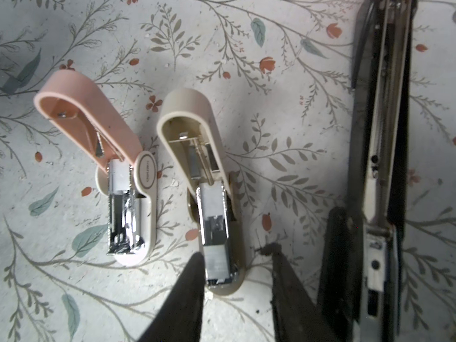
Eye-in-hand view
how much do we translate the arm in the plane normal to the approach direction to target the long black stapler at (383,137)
About 0.08 metres right and 0.03 metres up.

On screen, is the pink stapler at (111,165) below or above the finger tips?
The pink stapler at (111,165) appears above the finger tips in the image.

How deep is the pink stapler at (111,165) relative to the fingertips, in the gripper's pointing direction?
About 0.06 metres, forward only.

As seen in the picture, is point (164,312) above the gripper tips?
No.

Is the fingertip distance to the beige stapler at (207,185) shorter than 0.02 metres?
no

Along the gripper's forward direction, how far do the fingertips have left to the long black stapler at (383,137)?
0.05 metres forward.

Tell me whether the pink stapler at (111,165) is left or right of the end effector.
That's left.

